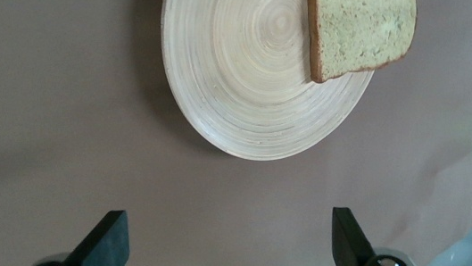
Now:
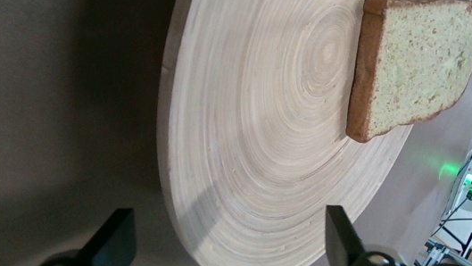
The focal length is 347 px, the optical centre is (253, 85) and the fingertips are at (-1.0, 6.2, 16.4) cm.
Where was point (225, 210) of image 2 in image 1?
[209, 105]
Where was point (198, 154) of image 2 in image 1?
[186, 69]
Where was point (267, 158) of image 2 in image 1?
[241, 85]
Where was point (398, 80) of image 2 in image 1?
[340, 39]
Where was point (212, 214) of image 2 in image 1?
[200, 103]
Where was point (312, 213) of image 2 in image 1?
[284, 128]
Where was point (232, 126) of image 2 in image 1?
[210, 60]
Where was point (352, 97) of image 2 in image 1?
[311, 53]
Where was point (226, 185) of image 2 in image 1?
[209, 92]
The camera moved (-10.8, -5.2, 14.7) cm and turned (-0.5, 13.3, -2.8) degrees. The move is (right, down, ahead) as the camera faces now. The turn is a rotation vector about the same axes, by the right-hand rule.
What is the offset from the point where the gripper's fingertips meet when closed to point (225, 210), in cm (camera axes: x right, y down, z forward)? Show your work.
Same point in image 1: (209, 105)
Lens distortion: small
Corrected for the turn = (209, 105) rotated by (0.5, -13.3, 2.8) degrees = (122, 99)
Disparity in y = 99 - 210 = -111 px
Pixels from centre = 99 - 85 = 14 px
Depth = (focal length × move down - pixels from centre × move ahead) / disparity = (347 × (-5.2) - 14 × 14.7) / (-111) = (-1804.4 - 205.8) / (-111) = -2010.2 / (-111) = 18.1 cm
Right of the camera = (x - centre x) × depth / focal length = (225 - 253) × 18.1 / 347 = -1.5 cm
Down from the camera = (y - centre y) × depth / focal length = (210 - 85) × 18.1 / 347 = 6.5 cm
Offset = (right, down, depth) - fingertips = (-1.5, 6.5, 18.1) - (-1.0, 6.2, 16.4) = (-0.5, 0.3, 1.7) cm
Is that point where the fingertips would close? no
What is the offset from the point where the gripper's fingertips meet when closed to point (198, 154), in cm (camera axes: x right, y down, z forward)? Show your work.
Same point in image 1: (186, 69)
Lens distortion: small
Corrected for the turn = (186, 69) rotated by (0.5, -13.3, 2.8) degrees = (98, 59)
Disparity in x = 98 - 198 = -100 px
Pixels from centre = 98 - 253 = -155 px
Depth = (focal length × move right - pixels from centre × move ahead) / disparity = (347 × (-10.8) - (-155) × 14.7) / (-100) = (-3747.6 - (-2278.5)) / (-100) = -1469.1 / (-100) = 14.7 cm
Right of the camera = (x - centre x) × depth / focal length = (198 - 253) × 14.7 / 347 = -2.3 cm
Down from the camera = (y - centre y) × depth / focal length = (154 - 85) × 14.7 / 347 = 2.9 cm
Offset = (right, down, depth) - fingertips = (-2.3, 2.9, 14.7) - (-1.0, 6.2, 16.4) = (-1.3, -3.3, -1.7) cm
Is that point where the fingertips would close? no
